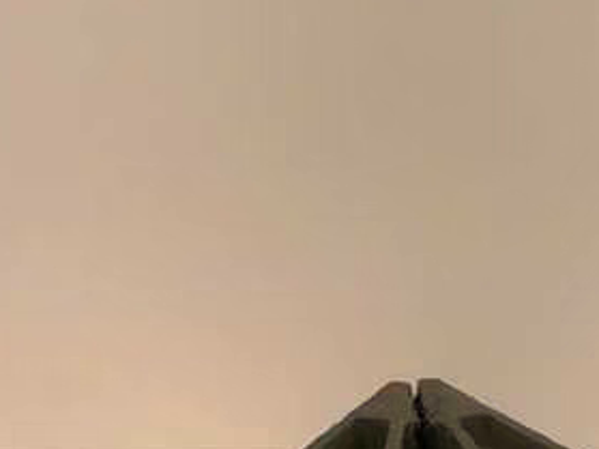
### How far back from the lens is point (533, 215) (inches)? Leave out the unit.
22.7

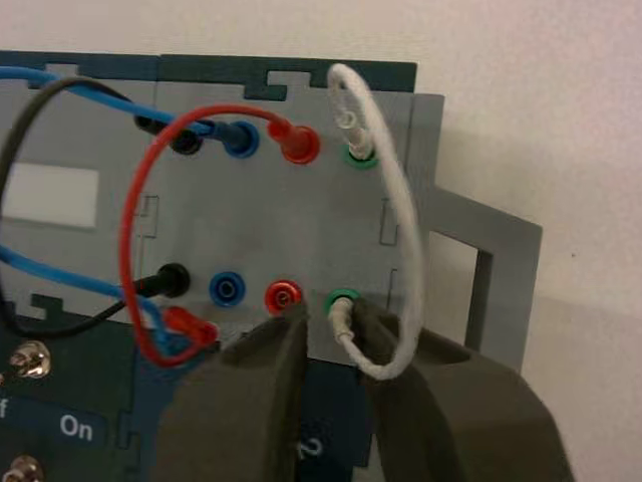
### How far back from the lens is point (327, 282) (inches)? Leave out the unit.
6.2

